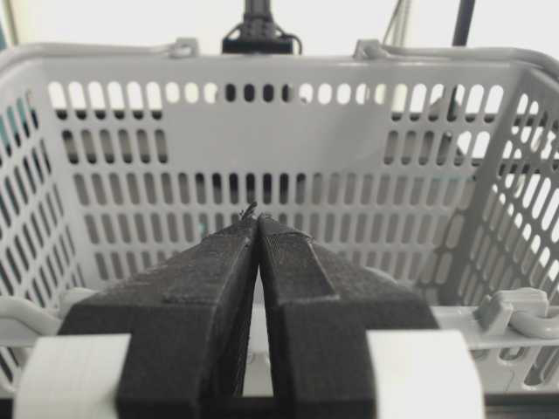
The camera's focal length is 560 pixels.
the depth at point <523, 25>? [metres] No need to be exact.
About 1.19 metres from the camera.
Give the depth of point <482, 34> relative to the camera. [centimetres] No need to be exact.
Looks like 120 centimetres.
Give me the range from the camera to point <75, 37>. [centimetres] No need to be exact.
The depth is 113 centimetres.
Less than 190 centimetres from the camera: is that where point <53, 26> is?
yes
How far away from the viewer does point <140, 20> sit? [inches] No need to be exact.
Around 43 inches.
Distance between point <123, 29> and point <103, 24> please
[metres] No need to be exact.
0.04 metres or so.
